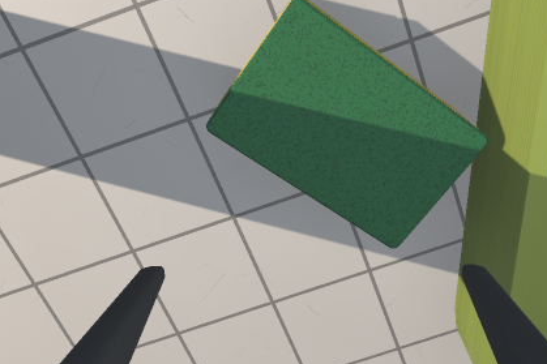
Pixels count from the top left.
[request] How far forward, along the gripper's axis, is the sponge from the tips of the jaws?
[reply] 7.0 centimetres.
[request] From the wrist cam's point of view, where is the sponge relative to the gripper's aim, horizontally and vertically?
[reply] Right 1.2 centimetres; up 1.4 centimetres.
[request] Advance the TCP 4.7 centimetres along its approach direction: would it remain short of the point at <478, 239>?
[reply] Yep.
